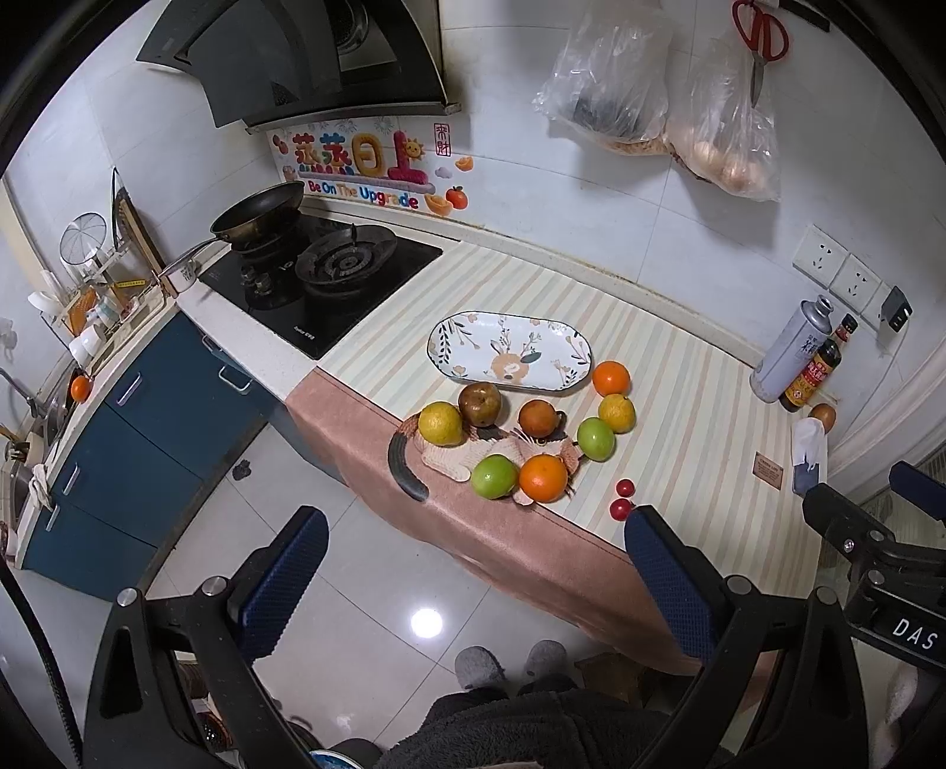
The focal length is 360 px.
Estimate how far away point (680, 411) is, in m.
0.555
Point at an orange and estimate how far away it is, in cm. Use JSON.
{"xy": [543, 476], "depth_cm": 45.8}
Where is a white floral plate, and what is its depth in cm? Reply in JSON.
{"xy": [514, 351], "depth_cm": 62.5}
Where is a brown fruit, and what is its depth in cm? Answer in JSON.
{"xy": [480, 401], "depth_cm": 51.1}
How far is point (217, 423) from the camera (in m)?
1.196
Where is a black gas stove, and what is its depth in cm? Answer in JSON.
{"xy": [349, 268], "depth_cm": 76.4}
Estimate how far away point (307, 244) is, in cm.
88.8
